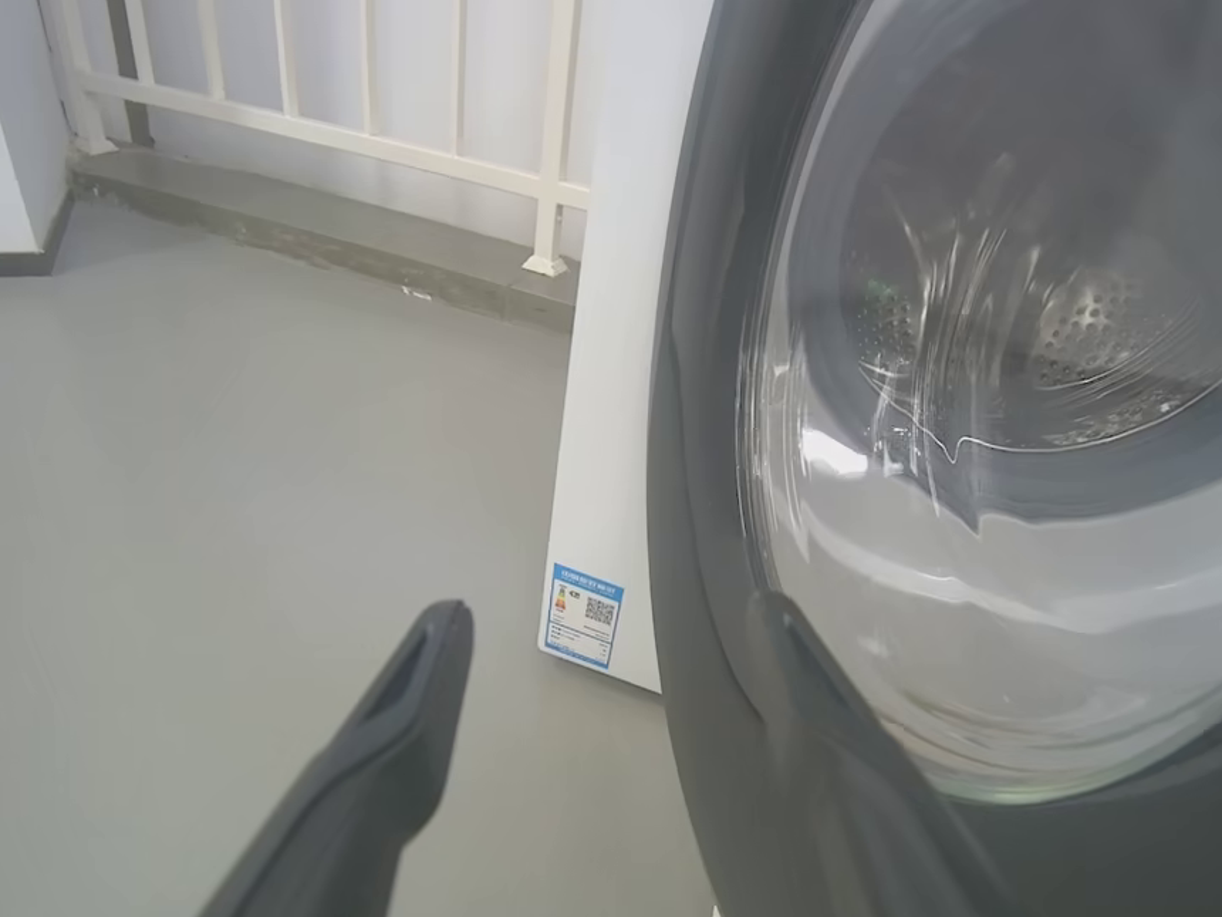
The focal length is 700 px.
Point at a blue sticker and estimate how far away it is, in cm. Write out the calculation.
Pixel: (586, 613)
Edge pixels: (548, 610), (617, 624)
Apparent span = √((617 - 548)² + (624 - 610)²) = 70 px
Physical span ≈ 6.3 cm
Distance = focal length · physical span / apparent span = 700 · 6.3 / 70 = 63.0 cm
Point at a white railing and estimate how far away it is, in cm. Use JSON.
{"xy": [363, 108], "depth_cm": 124.7}
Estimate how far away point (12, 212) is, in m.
1.117
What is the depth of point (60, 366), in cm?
93.8
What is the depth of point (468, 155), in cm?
124.5
